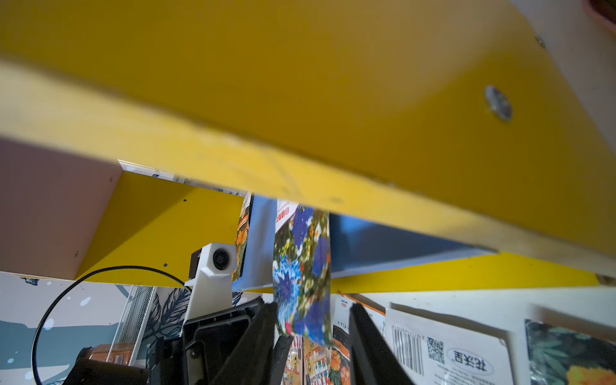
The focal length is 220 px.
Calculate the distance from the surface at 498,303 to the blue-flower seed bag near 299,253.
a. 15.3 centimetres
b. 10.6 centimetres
a
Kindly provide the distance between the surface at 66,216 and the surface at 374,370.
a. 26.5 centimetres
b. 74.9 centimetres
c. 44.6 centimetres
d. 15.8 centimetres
c
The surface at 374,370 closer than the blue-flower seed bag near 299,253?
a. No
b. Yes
b
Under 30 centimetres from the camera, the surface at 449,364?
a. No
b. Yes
b
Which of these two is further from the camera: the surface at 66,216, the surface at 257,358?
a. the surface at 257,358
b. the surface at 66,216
b
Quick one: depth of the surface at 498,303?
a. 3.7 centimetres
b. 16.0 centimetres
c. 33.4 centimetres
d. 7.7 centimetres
b
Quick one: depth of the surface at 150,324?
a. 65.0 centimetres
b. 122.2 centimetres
a
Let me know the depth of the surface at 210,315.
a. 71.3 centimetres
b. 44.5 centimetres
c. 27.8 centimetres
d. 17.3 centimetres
d
